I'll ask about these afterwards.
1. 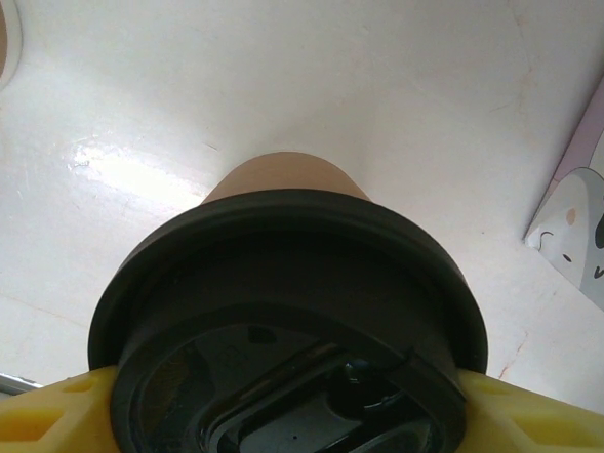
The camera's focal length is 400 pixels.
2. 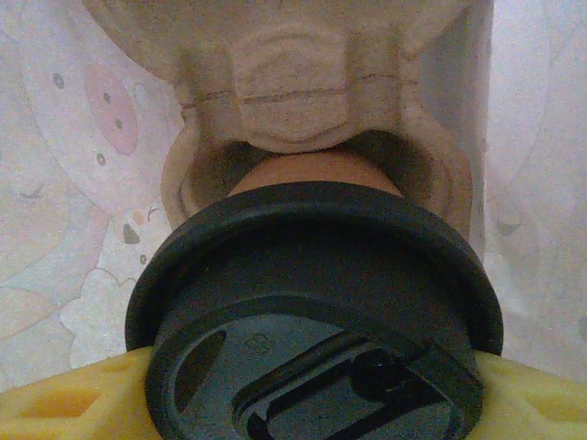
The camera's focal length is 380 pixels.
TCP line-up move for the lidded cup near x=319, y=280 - 0.1 cm to the right, 3.5 cm up
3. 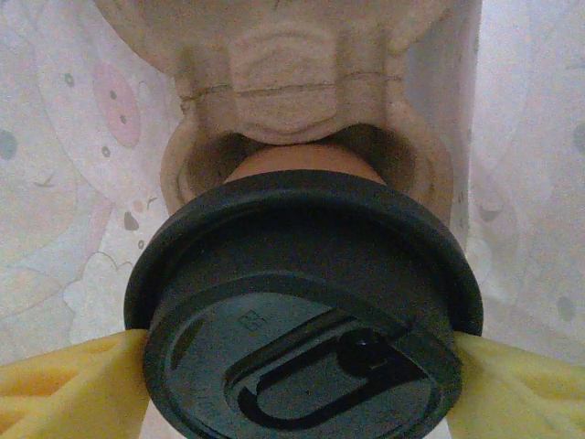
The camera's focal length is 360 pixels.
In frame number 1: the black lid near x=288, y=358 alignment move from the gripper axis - 0.0 cm to the right, 2.3 cm up
